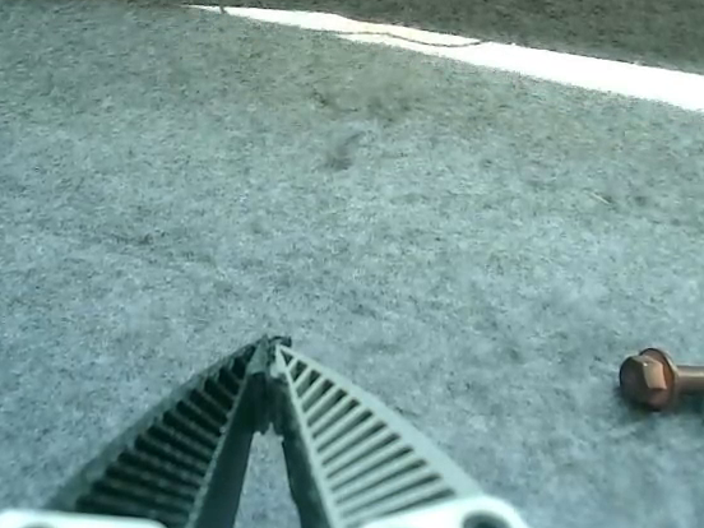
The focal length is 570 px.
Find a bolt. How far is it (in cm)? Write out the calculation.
Pixel: (651, 379)
Edge pixels: (664, 351), (664, 408)
Size in the image = 408 − 351 = 57 px
Physical size ≈ 1.9 cm
Depth = focal length × physical size / size in the image = 570 × 1.9 / 57 = 19.0 cm
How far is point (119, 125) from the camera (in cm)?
28.8
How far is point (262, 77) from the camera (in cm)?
31.0
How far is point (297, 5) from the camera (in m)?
0.35
